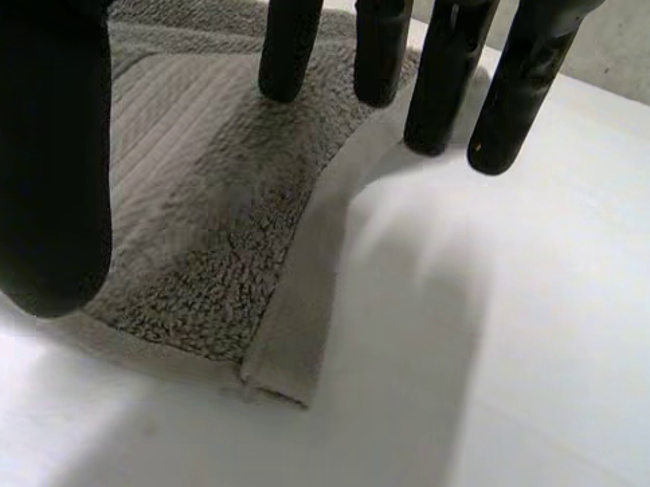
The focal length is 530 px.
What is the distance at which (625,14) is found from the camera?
0.552m

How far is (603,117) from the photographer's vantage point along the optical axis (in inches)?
20.22

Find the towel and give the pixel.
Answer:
(200,197)

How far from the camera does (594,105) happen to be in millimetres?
534

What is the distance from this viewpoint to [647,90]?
0.575 meters

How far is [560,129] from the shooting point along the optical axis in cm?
46.3

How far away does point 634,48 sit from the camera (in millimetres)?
563

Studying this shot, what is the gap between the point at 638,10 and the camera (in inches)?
21.53
